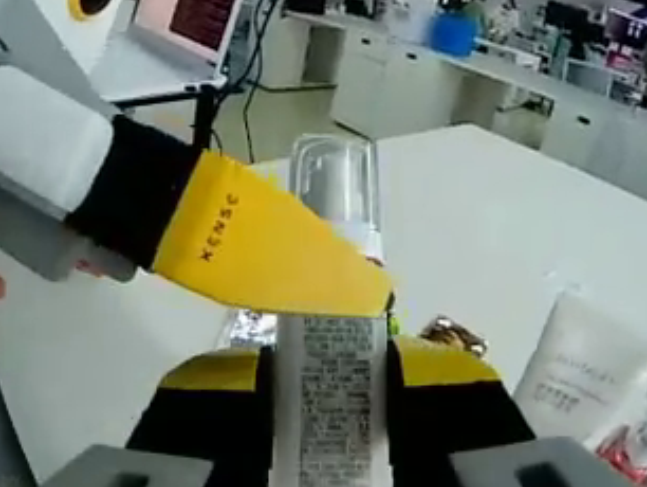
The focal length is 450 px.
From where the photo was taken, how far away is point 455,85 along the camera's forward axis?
105.86 inches

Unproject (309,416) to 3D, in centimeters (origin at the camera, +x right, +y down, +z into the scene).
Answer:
(-0.3, 4.2, 10.2)

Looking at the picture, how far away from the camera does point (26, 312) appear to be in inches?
13.06

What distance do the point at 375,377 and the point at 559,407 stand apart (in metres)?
0.14

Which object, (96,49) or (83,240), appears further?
(96,49)

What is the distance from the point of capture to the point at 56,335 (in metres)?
0.32

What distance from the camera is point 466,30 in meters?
2.58

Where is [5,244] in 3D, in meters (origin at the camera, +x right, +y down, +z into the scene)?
(-0.084, 0.005, 0.097)

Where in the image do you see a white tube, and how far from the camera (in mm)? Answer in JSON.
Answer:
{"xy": [580, 371], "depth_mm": 175}

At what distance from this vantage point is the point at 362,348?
4.31 inches

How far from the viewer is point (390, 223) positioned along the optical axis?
60.4 cm

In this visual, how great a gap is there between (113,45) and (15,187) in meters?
0.70

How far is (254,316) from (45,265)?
12.29 inches

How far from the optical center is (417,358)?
0.10 metres

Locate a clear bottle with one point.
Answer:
[330,435]

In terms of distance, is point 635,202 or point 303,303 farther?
point 635,202

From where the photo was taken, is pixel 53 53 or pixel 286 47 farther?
pixel 286 47

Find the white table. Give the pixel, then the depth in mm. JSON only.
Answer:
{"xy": [548, 236], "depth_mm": 648}

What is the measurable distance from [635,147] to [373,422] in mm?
1246

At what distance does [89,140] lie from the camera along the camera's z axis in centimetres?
7.8
